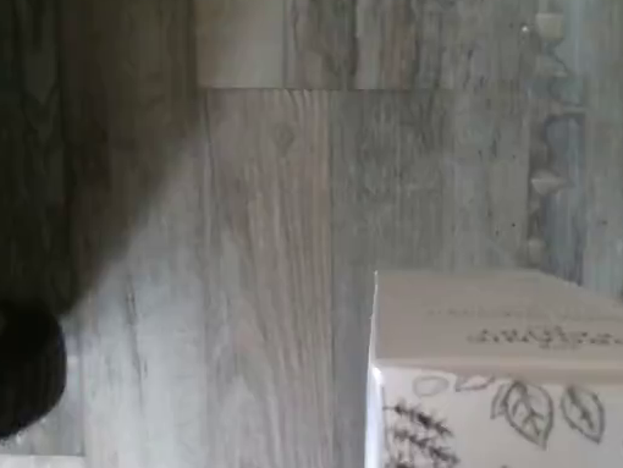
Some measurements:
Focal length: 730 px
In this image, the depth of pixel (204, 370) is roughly 56.9 centimeters.
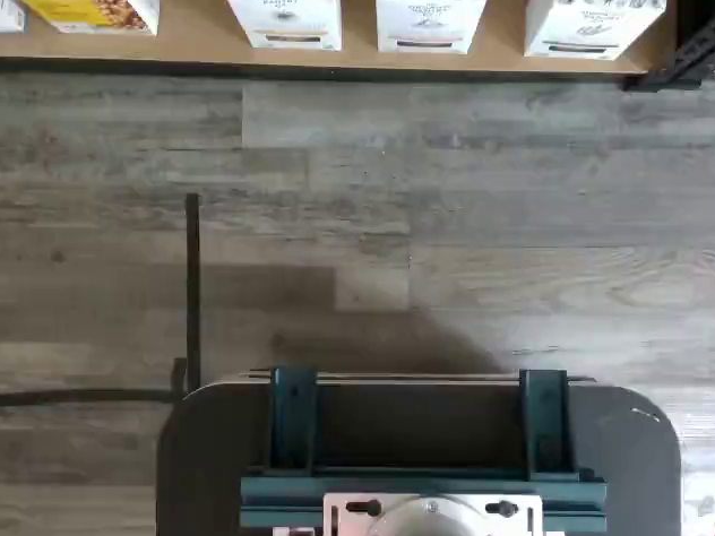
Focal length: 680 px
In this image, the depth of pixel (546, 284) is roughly 97.9 centimeters.
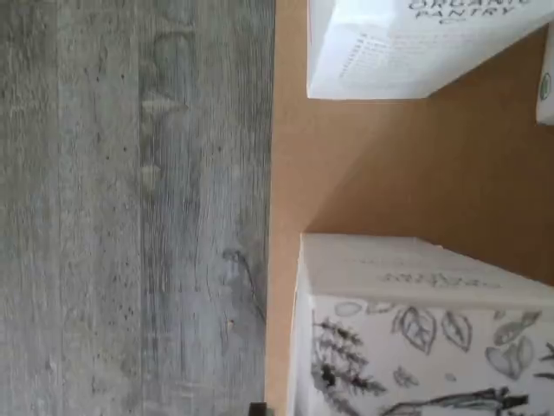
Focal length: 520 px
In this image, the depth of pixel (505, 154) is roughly 28.8 centimeters.
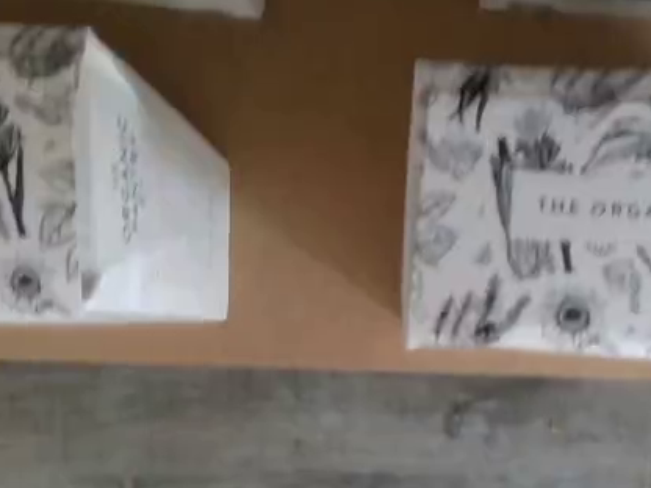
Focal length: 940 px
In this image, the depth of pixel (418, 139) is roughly 20.5 centimeters.
